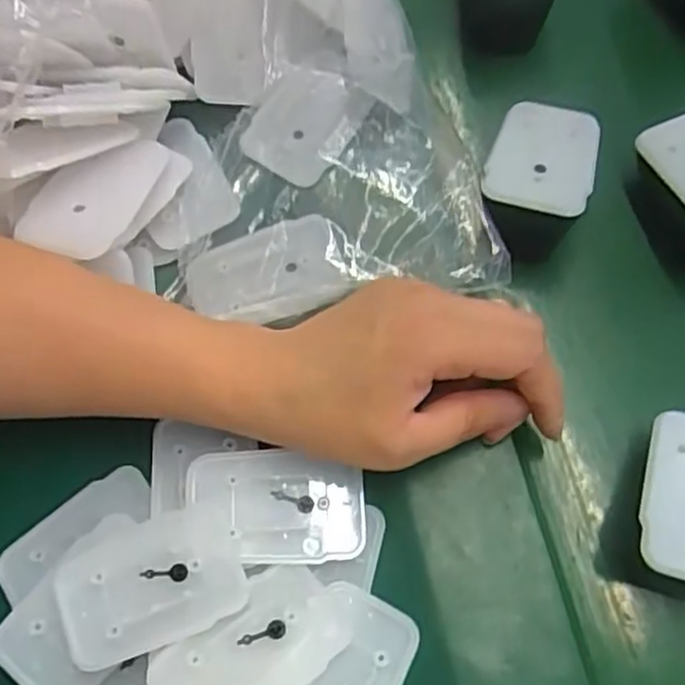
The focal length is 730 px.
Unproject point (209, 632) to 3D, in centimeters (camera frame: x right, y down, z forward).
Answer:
(-4.9, 10.7, 26.7)

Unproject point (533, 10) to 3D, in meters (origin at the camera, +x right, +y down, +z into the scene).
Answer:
(0.094, -0.163, 0.366)

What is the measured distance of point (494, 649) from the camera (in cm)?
27.7

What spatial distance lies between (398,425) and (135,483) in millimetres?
122

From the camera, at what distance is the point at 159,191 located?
322mm

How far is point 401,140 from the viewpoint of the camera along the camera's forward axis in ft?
1.012

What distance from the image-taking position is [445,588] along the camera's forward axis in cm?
28.5

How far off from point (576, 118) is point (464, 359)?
0.462 ft

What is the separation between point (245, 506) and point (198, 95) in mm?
198

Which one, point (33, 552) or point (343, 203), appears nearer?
point (33, 552)

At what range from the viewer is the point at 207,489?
0.946 feet

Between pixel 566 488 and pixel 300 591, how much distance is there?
12.0cm

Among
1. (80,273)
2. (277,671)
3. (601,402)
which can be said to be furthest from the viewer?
(601,402)

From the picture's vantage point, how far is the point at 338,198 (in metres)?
0.346

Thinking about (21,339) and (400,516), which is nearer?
(21,339)

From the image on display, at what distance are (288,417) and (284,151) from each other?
0.461ft

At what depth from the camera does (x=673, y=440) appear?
281 mm

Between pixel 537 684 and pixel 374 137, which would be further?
pixel 374 137

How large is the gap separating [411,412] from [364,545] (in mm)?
61

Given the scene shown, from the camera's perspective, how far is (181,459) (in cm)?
30.7

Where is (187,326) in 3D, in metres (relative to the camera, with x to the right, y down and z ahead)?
(-0.059, -0.006, 0.285)

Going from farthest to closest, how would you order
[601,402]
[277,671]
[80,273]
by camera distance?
[601,402]
[80,273]
[277,671]

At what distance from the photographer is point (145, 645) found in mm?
267
